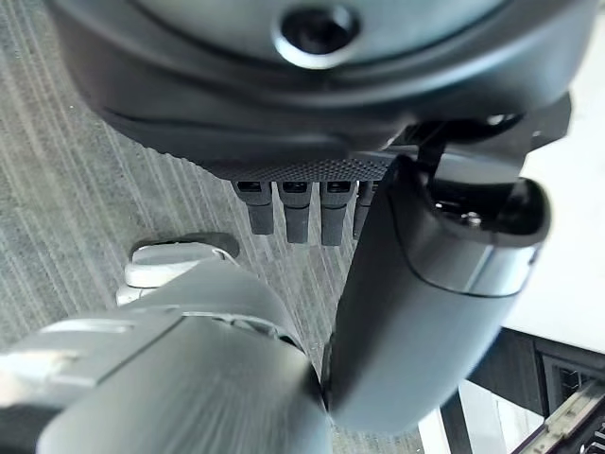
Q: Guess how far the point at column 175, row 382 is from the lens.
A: About 0.079 meters from the camera.
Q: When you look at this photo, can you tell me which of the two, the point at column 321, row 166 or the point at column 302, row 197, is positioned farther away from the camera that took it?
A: It's the point at column 302, row 197.
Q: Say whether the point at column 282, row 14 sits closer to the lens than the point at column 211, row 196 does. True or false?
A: true
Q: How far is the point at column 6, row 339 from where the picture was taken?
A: The camera is 0.457 meters from the point at column 6, row 339.
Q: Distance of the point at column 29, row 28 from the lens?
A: 0.433 meters or so.
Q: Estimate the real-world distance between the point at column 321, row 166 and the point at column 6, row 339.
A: 0.653 meters or so.
